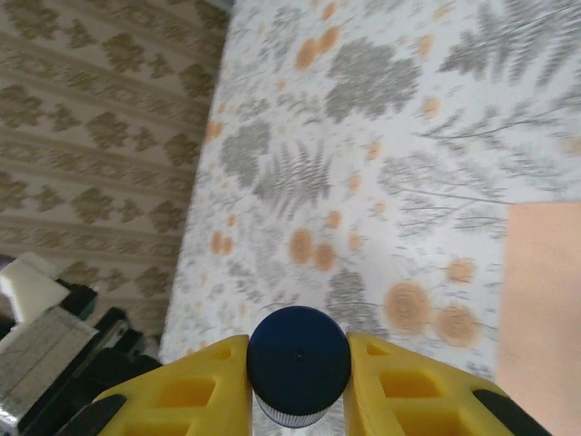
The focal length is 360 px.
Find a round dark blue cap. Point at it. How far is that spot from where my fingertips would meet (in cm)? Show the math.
Where the fingertips would meet: at (297, 352), depth ≈ 9.3 cm
Round dark blue cap: at (300, 354), depth ≈ 8.2 cm
Forward = object depth - fingertip depth = 8.2 - 9.3 = -1.1 cm
Right of the fingertips ≈ 0.0 cm
Down from the fingertips ≈ -0.4 cm
Total distance = sqrt(forward^2 + right^2 + down^2) = sqrt((-1.1)^2 + 0.0^2 + (-0.4)^2) = 1.2 cm
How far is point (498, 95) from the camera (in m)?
0.244
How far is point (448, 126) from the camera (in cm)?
27.2
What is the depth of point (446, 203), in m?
0.264
